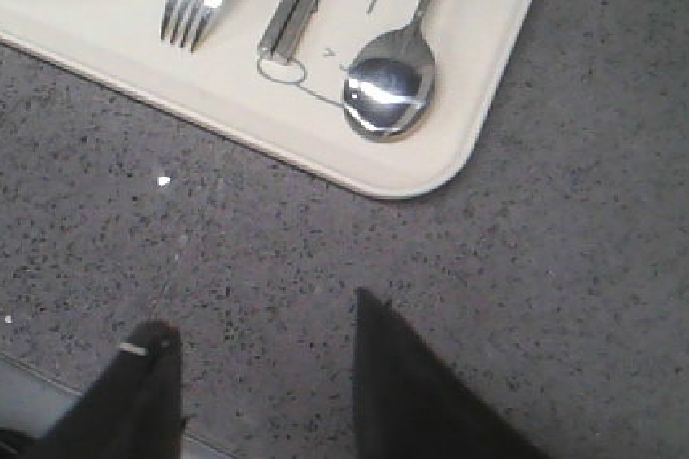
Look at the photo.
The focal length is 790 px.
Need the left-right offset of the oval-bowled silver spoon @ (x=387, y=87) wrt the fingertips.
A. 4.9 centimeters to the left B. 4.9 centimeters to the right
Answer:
B.
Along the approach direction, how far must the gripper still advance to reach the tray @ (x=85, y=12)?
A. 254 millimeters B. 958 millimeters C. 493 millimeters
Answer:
A.
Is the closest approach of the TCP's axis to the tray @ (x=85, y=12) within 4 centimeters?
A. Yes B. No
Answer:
B.
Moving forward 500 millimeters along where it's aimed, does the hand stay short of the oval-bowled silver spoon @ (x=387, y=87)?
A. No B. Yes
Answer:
A.
